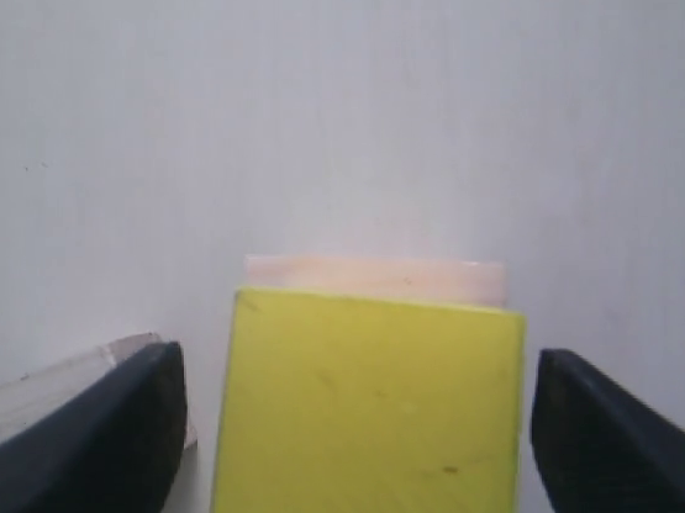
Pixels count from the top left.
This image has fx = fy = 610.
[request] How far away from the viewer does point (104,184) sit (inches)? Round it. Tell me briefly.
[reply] Estimated at 11 inches.
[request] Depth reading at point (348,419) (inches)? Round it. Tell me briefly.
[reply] About 5 inches.
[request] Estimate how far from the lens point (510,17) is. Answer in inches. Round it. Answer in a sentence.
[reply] The camera is 10 inches from point (510,17).
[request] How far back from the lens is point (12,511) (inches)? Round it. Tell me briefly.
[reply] Around 3 inches.
